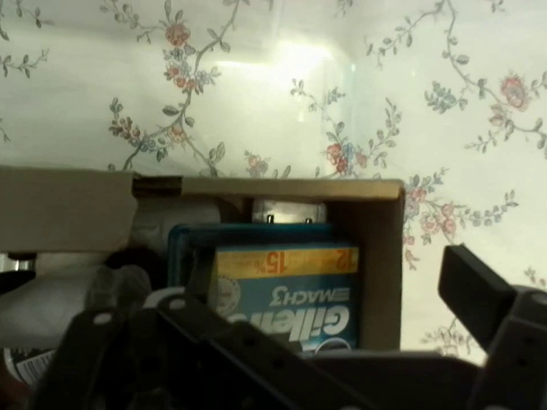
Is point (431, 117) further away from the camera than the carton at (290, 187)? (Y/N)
Y

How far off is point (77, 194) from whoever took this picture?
5.9 in

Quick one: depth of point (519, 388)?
3.1 in

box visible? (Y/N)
Y

